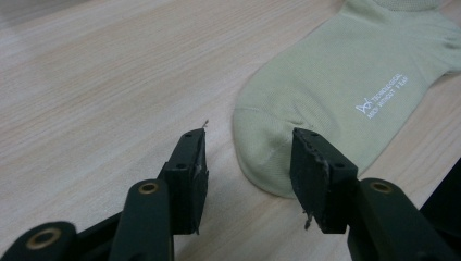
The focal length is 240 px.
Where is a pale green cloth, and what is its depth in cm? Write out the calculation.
Position in the image: (341, 87)
Endpoints: (302, 40), (386, 144)
Span in pixels = sqrt((386 - 302)^2 + (144 - 40)^2) = 134 px
Real span: about 8.2 cm
Distance from the camera = focal length * real span / span in pixels = 240 * 8.2 / 134 = 14.7 cm
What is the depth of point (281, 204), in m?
0.109
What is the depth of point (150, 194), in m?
0.062
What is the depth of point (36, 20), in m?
0.143
